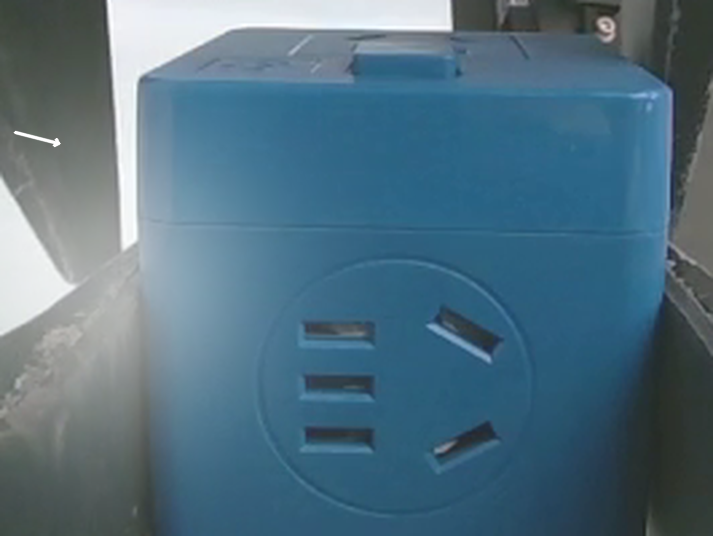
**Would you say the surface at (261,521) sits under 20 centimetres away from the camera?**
Yes

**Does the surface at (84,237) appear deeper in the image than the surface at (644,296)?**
Yes

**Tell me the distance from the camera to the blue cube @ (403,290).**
13 centimetres

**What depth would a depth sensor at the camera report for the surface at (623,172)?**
12 centimetres

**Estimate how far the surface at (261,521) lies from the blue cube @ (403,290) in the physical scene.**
4 centimetres

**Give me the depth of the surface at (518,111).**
12 centimetres

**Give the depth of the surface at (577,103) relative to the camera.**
12 centimetres

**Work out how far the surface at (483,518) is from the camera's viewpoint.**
14 centimetres

